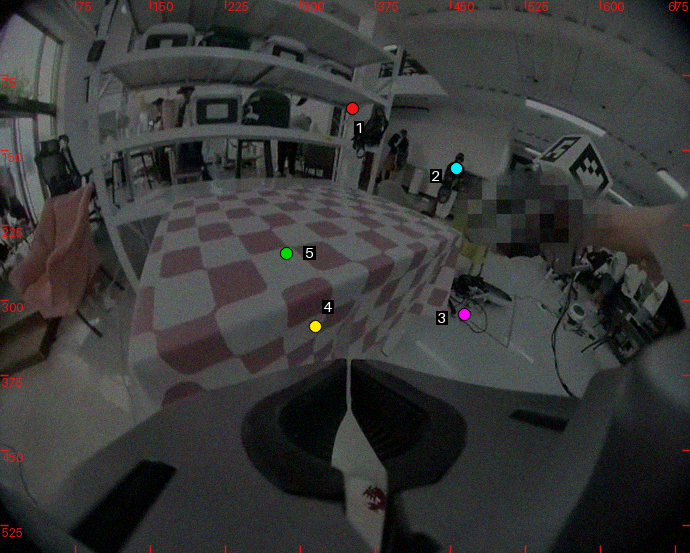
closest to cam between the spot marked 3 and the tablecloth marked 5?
The tablecloth marked 5
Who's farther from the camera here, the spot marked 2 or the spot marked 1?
The spot marked 2
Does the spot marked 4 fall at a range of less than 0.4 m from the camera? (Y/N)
Y
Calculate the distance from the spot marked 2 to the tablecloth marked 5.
4.78 m
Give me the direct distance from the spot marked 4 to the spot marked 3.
1.55 m
